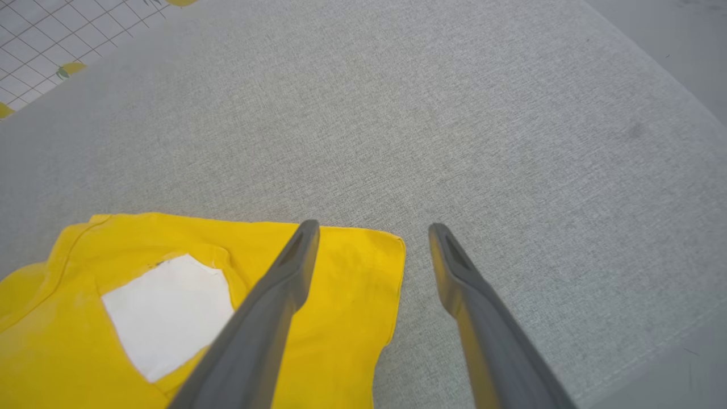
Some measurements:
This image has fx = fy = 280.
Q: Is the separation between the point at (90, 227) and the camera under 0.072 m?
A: Nope
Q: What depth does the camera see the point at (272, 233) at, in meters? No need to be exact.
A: It's about 0.17 m away.
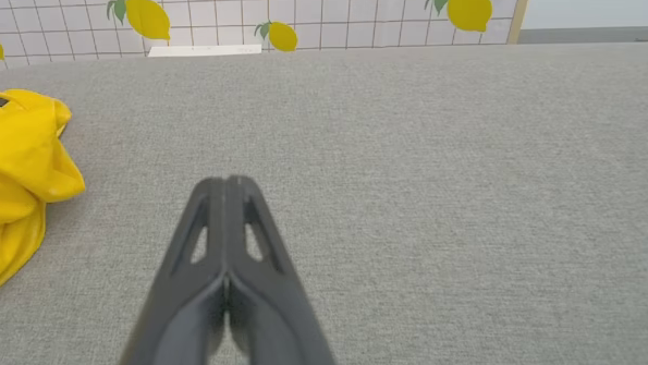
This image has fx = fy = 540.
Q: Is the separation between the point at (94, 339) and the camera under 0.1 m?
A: Nope
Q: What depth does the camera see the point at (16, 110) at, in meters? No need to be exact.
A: It's about 0.25 m away.
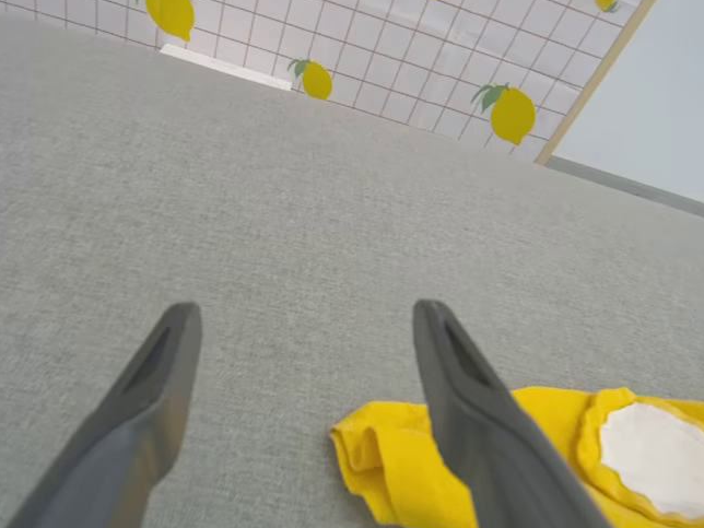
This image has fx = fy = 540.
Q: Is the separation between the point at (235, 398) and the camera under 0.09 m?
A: Nope
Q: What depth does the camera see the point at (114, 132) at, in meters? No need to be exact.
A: It's about 0.28 m away.
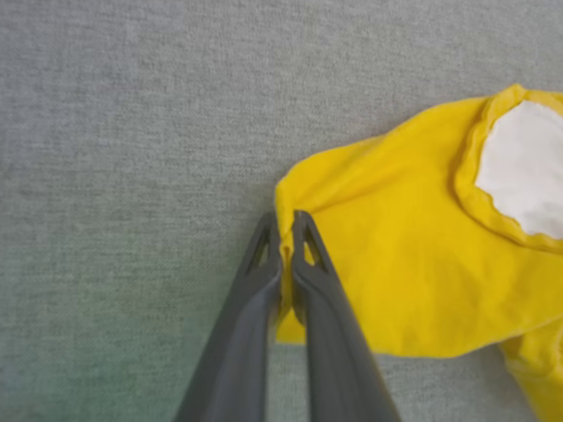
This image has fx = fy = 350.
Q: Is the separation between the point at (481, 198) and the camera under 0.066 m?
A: Nope
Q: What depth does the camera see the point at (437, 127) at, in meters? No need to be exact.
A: It's about 0.13 m away.
